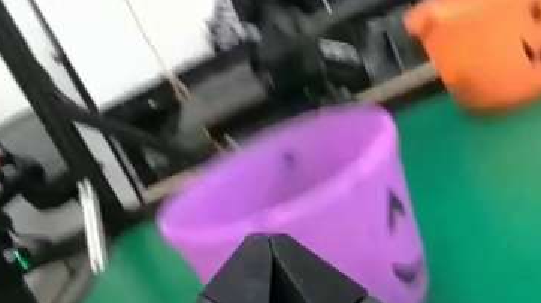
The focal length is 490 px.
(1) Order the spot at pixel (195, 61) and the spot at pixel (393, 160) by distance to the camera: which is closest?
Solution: spot at pixel (393, 160)
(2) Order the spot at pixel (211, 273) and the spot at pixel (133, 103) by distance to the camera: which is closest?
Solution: spot at pixel (211, 273)
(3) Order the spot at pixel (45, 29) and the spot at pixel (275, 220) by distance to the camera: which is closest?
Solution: spot at pixel (275, 220)
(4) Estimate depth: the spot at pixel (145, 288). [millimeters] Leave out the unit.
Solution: 569
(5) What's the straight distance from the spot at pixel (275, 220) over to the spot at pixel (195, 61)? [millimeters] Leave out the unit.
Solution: 3545
